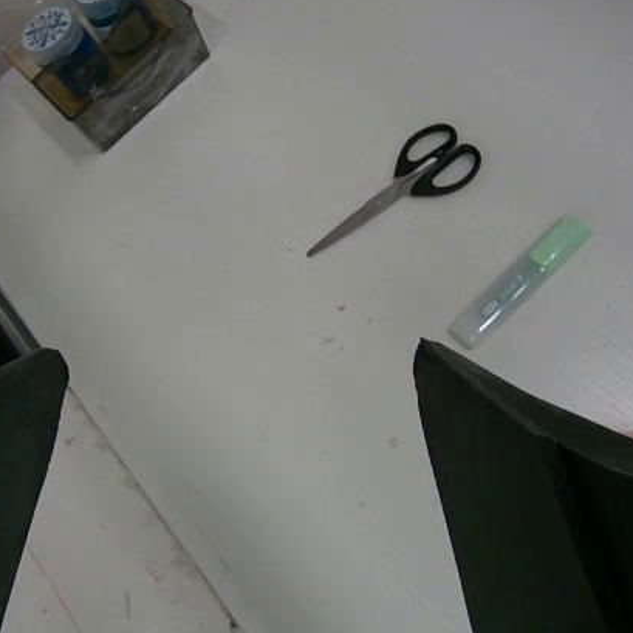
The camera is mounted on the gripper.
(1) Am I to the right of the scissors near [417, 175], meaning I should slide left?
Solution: No.
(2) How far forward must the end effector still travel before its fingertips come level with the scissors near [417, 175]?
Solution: 300 mm.
